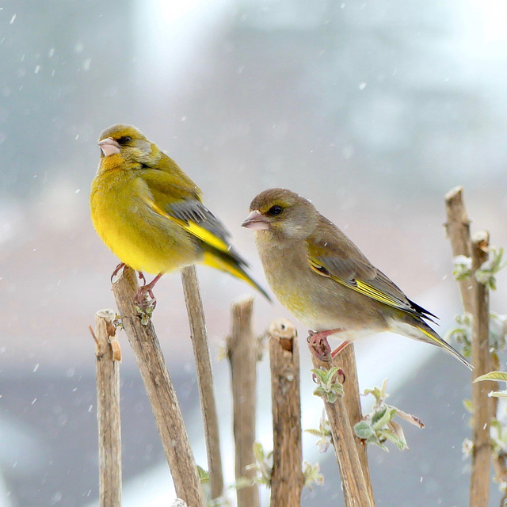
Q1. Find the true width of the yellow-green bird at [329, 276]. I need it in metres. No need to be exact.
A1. 0.05

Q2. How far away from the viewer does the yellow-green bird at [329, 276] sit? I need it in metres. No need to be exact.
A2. 0.52

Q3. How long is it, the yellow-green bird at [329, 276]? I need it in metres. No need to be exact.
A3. 0.14

